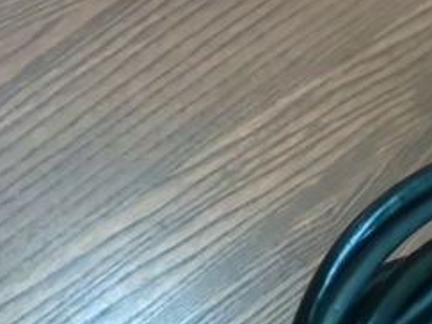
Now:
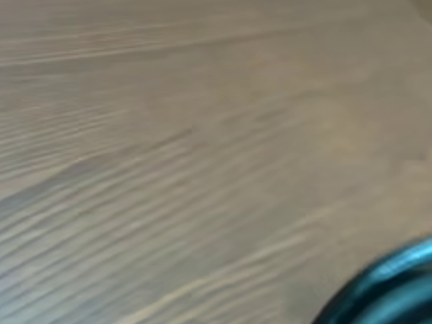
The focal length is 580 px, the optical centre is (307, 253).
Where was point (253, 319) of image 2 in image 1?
[378, 117]
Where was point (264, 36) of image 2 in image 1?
out of view
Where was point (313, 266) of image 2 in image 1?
out of view
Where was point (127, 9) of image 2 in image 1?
out of view
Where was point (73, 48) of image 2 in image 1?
out of view
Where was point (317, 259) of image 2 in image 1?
out of view
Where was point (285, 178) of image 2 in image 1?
out of view
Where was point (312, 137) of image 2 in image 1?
out of view
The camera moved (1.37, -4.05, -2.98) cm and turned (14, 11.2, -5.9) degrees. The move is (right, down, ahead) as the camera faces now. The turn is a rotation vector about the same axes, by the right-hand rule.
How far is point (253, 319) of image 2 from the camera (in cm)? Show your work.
Same point in image 1: (378, 117)
Lens distortion: small
With the camera's turn undone = (378, 117) rotated by (-14, -11.2, 5.9) degrees = (269, 264)
Disparity in y = 264 - 319 = -55 px
Pixels from centre = 264 - 253 = 11 px
Depth = (focal length × move down - pixels from centre × move ahead) / disparity = (580 × (-4.05) - 11 × (-2.98)) / (-55) = (-2349 - (-32.78)) / (-55) = -2316.22 / (-55) = 42.1 cm
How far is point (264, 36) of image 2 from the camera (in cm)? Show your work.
Same point in image 1: out of view, so can't triangulate
Estimated depth ≈ 61.7 cm
